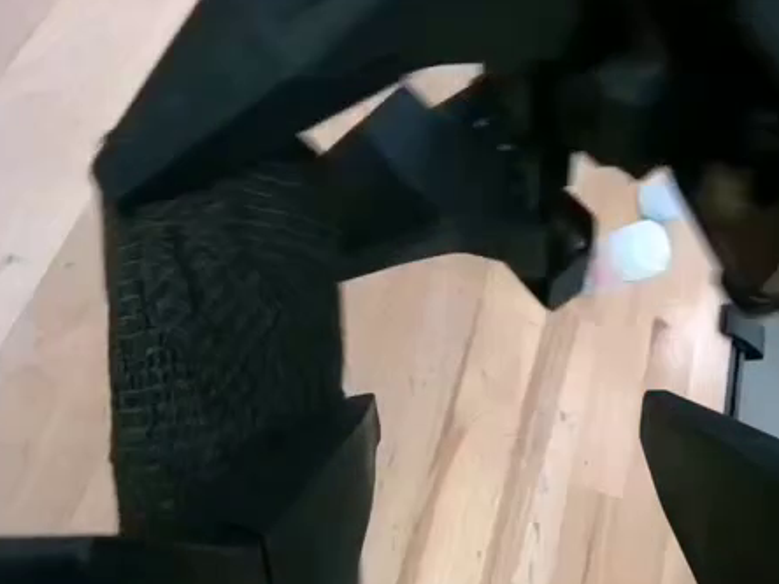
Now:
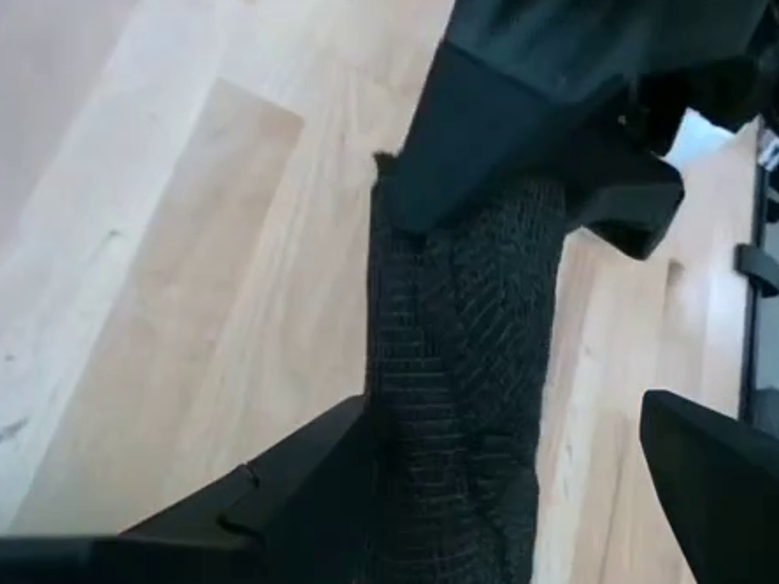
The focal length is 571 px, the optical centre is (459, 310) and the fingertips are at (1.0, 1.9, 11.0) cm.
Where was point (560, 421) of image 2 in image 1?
[528, 496]
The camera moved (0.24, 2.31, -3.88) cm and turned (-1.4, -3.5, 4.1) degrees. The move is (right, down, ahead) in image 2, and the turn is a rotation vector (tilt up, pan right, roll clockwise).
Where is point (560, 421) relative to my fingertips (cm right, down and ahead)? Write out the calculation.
In image 1: (528, 496)
Lens distortion: small
Without the rotation = (528, 496) rotated by (1.4, 3.5, -4.1) degrees = (576, 476)
Disparity in y = 476 - 421 = 55 px
Pixels from centre = 476 - 310 = 166 px
Depth = (focal length * move down - pixels from centre * move ahead) / disparity = (571 * 2.31 - 166 * (-3.88)) / 55 = (1319.01 - (-644.08)) / 55 = 1963.09 / 55 = 35.7 cm
Right of the camera = (x - centre x) * depth / focal length = (560 - 459) * 35.7 / 571 = 6.3 cm
Down from the camera = (y - centre y) * depth / focal length = (421 - 310) * 35.7 / 571 = 6.9 cm
From the fingertips = (right, down, depth) - fingertips = (6.3, 6.9, 35.7) - (1.0, 1.9, 11.0) = (5.3, 5.0, 24.7) cm
Is that point where the fingertips would close? no
